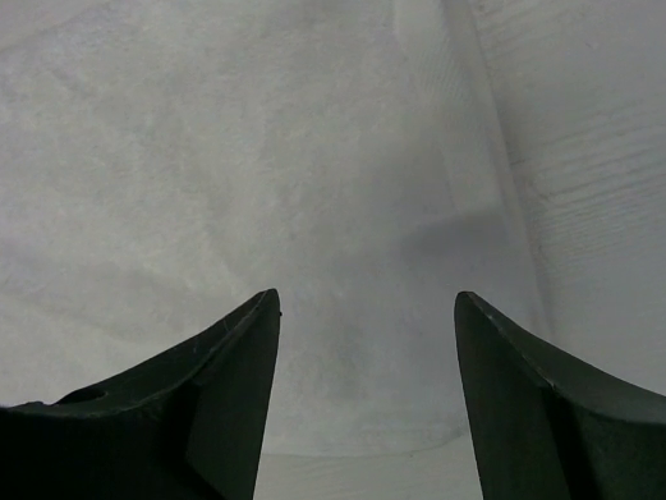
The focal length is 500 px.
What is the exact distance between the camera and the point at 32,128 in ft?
0.77

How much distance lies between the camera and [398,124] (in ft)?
0.61

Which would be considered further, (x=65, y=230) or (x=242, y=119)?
(x=65, y=230)

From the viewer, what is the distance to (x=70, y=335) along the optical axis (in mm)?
268

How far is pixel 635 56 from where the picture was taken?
0.16 metres

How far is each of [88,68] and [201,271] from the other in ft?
0.32

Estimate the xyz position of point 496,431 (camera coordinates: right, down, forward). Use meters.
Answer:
(0.033, 0.037, 0.099)

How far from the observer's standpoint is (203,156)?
21.4cm

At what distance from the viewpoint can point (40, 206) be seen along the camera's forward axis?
0.25m

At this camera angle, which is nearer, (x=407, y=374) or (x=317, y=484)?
(x=407, y=374)

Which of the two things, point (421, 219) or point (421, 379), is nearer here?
point (421, 219)

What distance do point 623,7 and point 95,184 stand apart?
0.22 metres

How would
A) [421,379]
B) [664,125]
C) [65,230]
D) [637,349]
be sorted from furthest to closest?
[65,230] → [421,379] → [637,349] → [664,125]

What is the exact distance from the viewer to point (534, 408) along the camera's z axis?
0.250ft

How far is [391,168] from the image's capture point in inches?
7.59

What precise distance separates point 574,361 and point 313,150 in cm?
13.5

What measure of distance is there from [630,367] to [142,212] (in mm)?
217

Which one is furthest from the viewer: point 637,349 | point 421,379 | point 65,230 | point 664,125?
point 65,230

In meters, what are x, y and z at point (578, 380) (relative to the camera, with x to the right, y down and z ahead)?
(0.040, 0.022, 0.080)

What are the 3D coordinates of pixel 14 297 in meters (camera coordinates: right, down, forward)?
(-0.164, 0.024, 0.270)

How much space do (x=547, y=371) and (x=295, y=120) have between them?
0.472 feet

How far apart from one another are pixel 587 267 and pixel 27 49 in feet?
0.81

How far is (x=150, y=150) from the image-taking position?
0.22 meters
